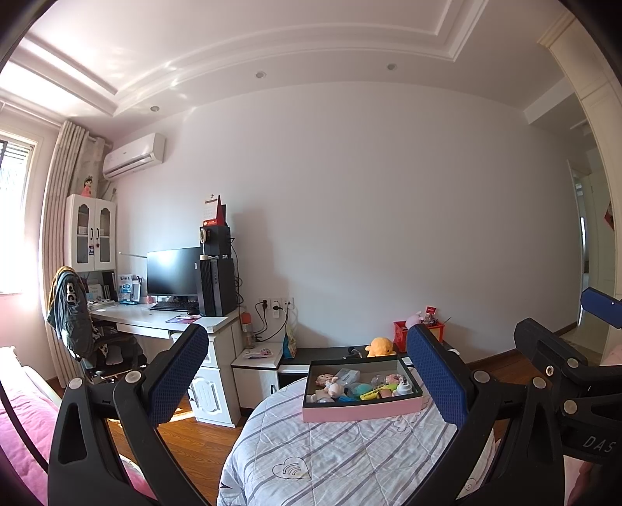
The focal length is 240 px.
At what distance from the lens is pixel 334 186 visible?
1693mm

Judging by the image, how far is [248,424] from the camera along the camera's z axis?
1.440 ft

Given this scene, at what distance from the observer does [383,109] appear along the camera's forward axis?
1663 millimetres

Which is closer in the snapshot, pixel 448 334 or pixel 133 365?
pixel 133 365

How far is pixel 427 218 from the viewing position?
1625 mm

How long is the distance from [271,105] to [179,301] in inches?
70.82

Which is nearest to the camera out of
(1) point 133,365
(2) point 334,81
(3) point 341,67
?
(1) point 133,365

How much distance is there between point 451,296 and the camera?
1.590 m

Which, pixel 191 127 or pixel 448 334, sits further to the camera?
pixel 191 127

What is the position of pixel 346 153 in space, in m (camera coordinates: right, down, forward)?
(0.316, -0.782, 1.690)

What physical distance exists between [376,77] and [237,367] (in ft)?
8.139

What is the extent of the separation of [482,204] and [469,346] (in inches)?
47.25

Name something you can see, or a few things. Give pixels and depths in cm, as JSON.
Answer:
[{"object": "bed", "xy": [330, 459], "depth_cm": 32.2}, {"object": "pink box", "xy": [361, 411], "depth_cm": 44.2}]

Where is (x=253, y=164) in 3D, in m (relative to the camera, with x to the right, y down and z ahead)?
(-0.405, -0.716, 1.753)

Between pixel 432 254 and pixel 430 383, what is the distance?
177.0 cm

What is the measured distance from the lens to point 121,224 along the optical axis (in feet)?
6.174

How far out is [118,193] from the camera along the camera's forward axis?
6.225ft

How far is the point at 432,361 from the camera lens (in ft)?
0.291
